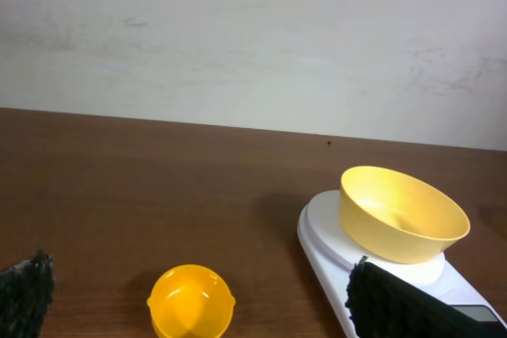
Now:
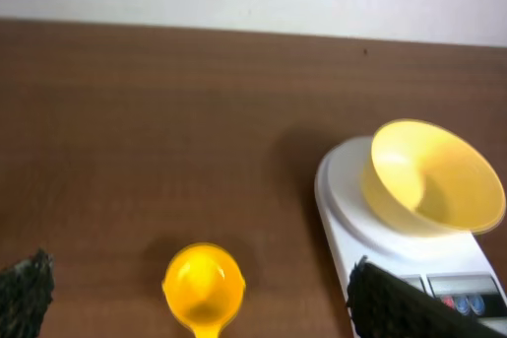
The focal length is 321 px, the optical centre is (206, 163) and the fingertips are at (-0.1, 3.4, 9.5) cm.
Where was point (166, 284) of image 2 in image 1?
[153, 299]
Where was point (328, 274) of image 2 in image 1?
[321, 309]
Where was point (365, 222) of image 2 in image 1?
[351, 252]
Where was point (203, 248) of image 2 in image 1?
[191, 267]
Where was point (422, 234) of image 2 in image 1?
[408, 259]
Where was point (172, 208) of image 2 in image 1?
[159, 247]
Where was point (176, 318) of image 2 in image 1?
[164, 337]
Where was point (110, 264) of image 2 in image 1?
[93, 294]
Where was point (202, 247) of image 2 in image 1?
[190, 266]
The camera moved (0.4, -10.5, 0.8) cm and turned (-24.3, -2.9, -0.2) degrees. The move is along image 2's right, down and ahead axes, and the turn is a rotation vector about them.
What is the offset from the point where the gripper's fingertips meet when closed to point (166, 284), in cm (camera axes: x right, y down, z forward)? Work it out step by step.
Match in image 1: (153, 299)
Lens distortion: small
With the camera's turn undone = (153, 299) rotated by (24.3, 2.9, 0.2) degrees = (173, 155)
Parallax in y = 155 - 284 = -129 px
Pixels from centre = 155 - 163 = -8 px
Depth = (focal length * move down - pixels from centre * move ahead) / parallax = (321 * (-10.5) - (-8) * 0.8) / (-129) = (-3370.5 - (-6.4)) / (-129) = -3364.1 / (-129) = 26.1 cm
Right of the camera = (x - centre x) * depth / focal length = (166 - 206) * 26.1 / 321 = -3.3 cm
Down from the camera = (y - centre y) * depth / focal length = (284 - 163) * 26.1 / 321 = 9.8 cm
Offset = (right, down, depth) - fingertips = (-3.3, 9.8, 26.1) - (-0.1, 3.4, 9.5) = (-3.2, 6.4, 16.6) cm
Is that point where the fingertips would close? no
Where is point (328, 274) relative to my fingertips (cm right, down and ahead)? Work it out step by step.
Match in image 1: (321, 309)
Lens distortion: small
With the camera's turn undone = (321, 309) rotated by (24.3, 2.9, 0.2) degrees = (328, 165)
Parallax in y = 165 - 274 = -109 px
Pixels from centre = 165 - 163 = 2 px
Depth = (focal length * move down - pixels from centre * move ahead) / parallax = (321 * (-10.5) - 2 * 0.8) / (-109) = (-3370.5 - 1.6) / (-109) = -3372.1 / (-109) = 30.9 cm
Right of the camera = (x - centre x) * depth / focal length = (328 - 206) * 30.9 / 321 = 11.7 cm
Down from the camera = (y - centre y) * depth / focal length = (274 - 163) * 30.9 / 321 = 10.7 cm
Offset = (right, down, depth) - fingertips = (11.7, 10.7, 30.9) - (-0.1, 3.4, 9.5) = (11.8, 7.3, 21.4) cm
Is that point where the fingertips would close? no
